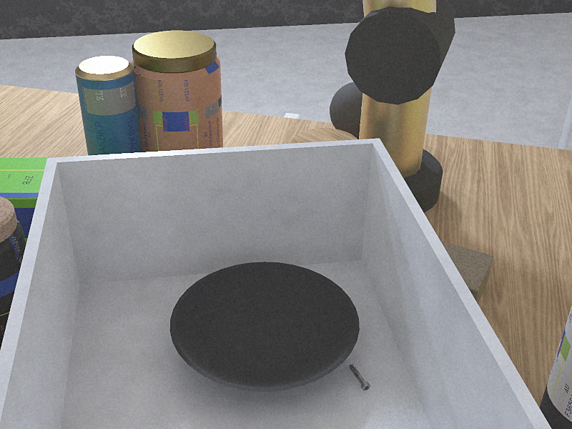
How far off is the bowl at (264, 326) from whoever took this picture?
546 millimetres
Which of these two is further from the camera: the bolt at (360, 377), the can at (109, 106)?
The can
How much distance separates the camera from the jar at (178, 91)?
659 millimetres
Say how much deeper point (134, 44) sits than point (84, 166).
142 millimetres
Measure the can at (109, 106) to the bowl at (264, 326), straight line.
258 millimetres
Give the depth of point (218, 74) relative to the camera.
684 millimetres
